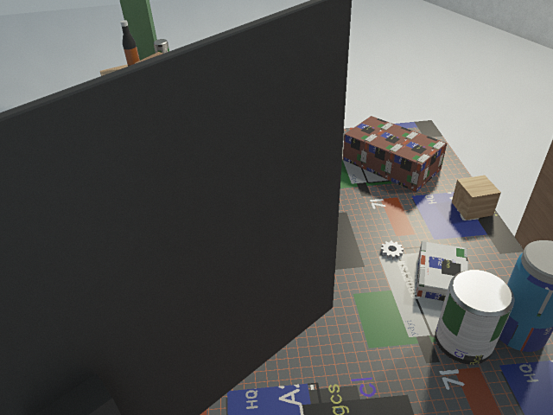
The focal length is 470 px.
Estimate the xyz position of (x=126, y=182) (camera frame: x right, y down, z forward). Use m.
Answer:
(-0.089, -0.015, 0.277)

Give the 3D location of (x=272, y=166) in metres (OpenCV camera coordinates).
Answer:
(-0.003, -0.032, 0.364)

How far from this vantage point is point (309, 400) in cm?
60.7

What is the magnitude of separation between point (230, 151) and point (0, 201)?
147 mm

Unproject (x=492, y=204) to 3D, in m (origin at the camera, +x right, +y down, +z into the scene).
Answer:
(0.373, -0.005, 0.844)

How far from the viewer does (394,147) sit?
92.6 cm

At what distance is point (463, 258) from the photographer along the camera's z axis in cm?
74.8

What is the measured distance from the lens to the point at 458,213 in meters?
0.87

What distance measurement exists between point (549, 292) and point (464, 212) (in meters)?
0.30

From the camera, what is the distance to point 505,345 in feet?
2.17

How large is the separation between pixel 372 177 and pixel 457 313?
414 mm

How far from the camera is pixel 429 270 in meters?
0.73

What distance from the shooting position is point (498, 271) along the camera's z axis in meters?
0.76

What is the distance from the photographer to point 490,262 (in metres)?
0.78

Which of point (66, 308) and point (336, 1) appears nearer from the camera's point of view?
point (66, 308)

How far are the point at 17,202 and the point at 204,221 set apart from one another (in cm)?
13.2

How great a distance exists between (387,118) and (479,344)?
2.35 metres

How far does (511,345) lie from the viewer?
0.65 meters

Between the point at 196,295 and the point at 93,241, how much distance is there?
0.377 feet
